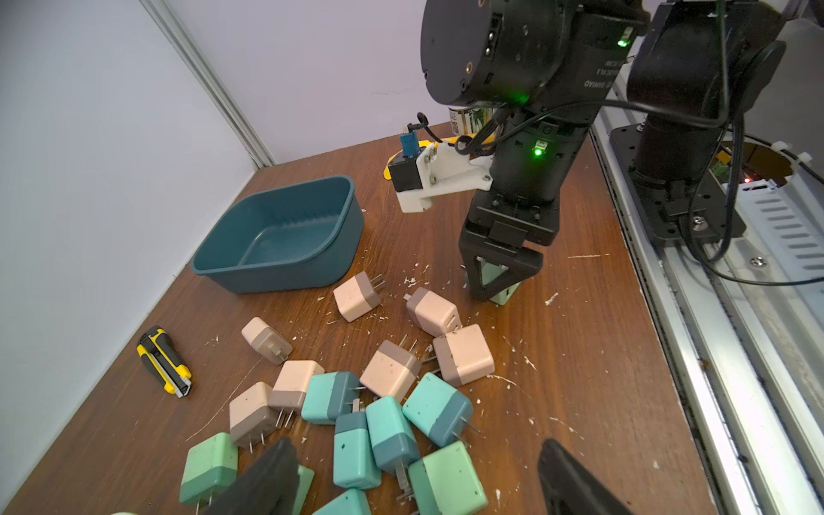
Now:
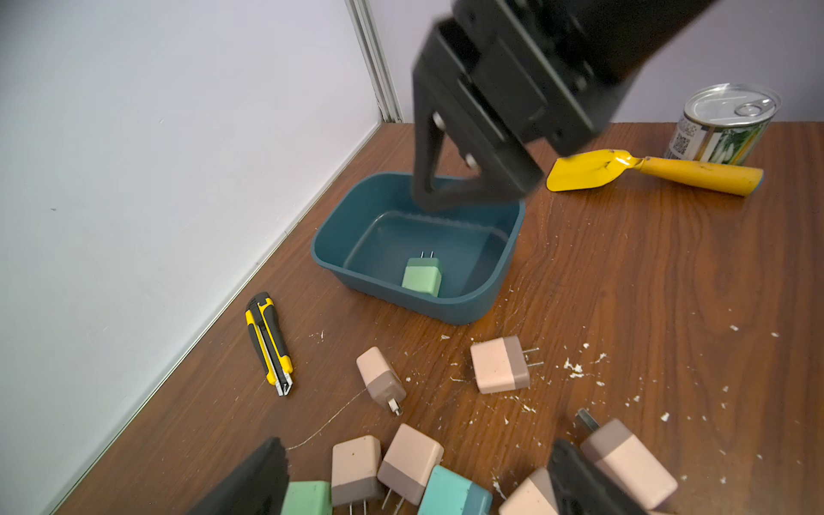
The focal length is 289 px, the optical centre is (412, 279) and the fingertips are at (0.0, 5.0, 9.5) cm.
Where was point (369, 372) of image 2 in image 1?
[252, 335]
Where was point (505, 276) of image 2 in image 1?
[359, 241]
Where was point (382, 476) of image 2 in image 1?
[271, 402]
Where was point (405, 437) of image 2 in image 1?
[288, 368]
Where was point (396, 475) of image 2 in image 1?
[281, 395]
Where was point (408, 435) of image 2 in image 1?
[290, 365]
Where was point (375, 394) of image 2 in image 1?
[258, 347]
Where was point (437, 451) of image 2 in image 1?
[314, 366]
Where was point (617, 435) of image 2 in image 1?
[420, 294]
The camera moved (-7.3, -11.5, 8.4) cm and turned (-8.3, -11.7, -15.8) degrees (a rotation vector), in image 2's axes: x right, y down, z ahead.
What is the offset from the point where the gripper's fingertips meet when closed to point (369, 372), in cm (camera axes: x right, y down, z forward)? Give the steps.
In image 1: (252, 335)
Lens distortion: small
Corrected for the turn = (252, 335) rotated by (8.3, 11.7, 15.8) degrees = (320, 256)
Disparity in y = 256 - 372 = -116 px
Pixels from centre = 256 - 279 = -23 px
Depth = (focal length * move down - pixels from centre * move ahead) / disparity = (289 * (-11.5) - (-23) * 8.4) / (-116) = (-3323.5 - (-193.2)) / (-116) = -3130.3 / (-116) = 27.0 cm
Right of the camera ≈ -4.0 cm
Down from the camera ≈ 8.1 cm
From the fingertips = (right, down, depth) - fingertips = (-4.0, 8.1, 27.0) - (0.0, 5.0, 9.5) = (-4.0, 3.1, 17.5) cm
Is that point where the fingertips would close? no
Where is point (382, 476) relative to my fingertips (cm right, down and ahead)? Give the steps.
In image 1: (271, 402)
Lens distortion: small
Corrected for the turn = (271, 402) rotated by (8.3, 11.7, 15.8) degrees = (323, 318)
Disparity in y = 318 - 476 = -158 px
Pixels from centre = 318 - 279 = 39 px
Depth = (focal length * move down - pixels from centre * move ahead) / disparity = (289 * (-11.5) - 39 * 8.4) / (-158) = (-3323.5 - 327.6) / (-158) = -3651.1 / (-158) = 23.1 cm
Right of the camera ≈ -2.4 cm
Down from the camera ≈ 14.6 cm
From the fingertips = (right, down, depth) - fingertips = (-2.4, 14.6, 23.1) - (0.0, 5.0, 9.5) = (-2.4, 9.6, 13.6) cm
Is that point where the fingertips would close? no
